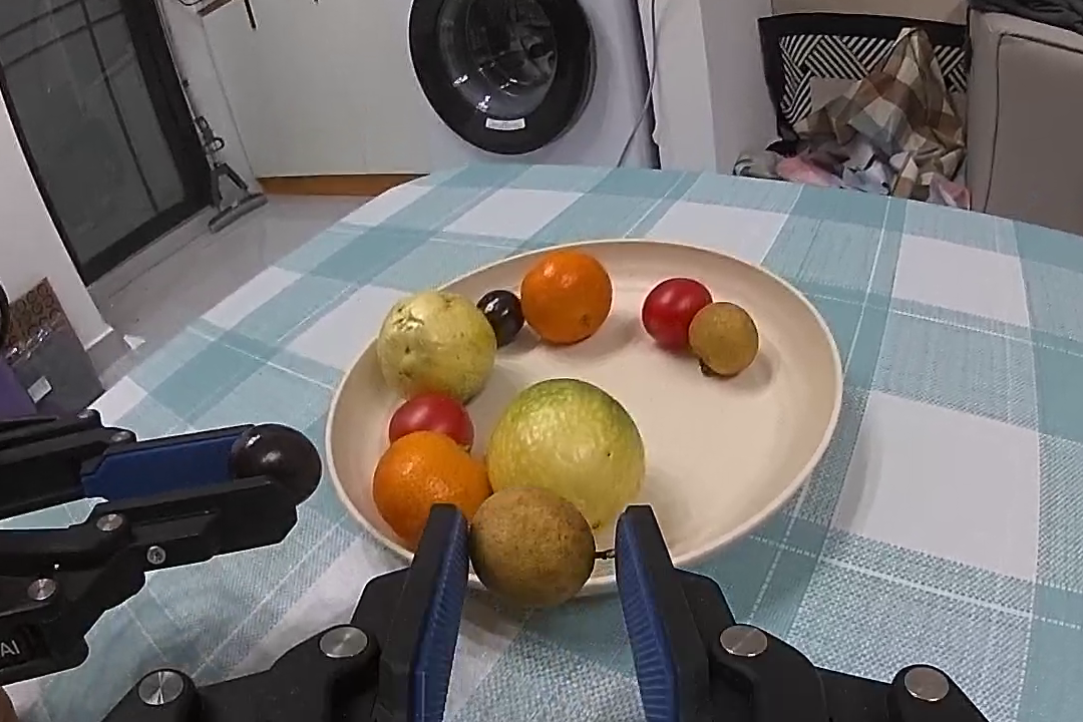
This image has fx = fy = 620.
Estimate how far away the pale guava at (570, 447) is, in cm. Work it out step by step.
True span ≈ 4.5 cm
Endpoints: (499, 421), (643, 475)
Span in pixels = √((643 − 499)² + (475 − 421)²) = 154 px
Depth = focal length × true span / span in pixels = 620 × 4.5 / 154 = 18.1 cm
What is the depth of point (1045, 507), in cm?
15.9
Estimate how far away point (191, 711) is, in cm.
6.3
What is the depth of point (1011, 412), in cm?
19.5
